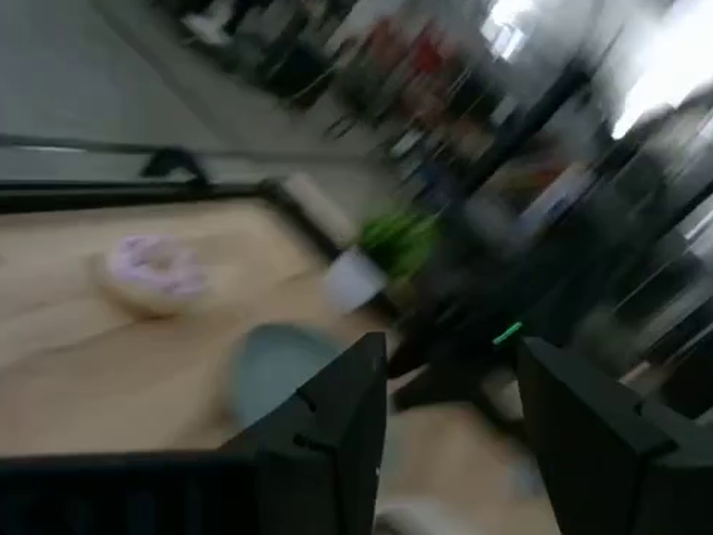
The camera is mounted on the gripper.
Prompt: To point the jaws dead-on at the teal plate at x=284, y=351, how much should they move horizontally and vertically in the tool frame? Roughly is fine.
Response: Left: 15 centimetres; down: 19 centimetres.

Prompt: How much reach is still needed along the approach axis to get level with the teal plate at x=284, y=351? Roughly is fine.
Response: 35 centimetres.

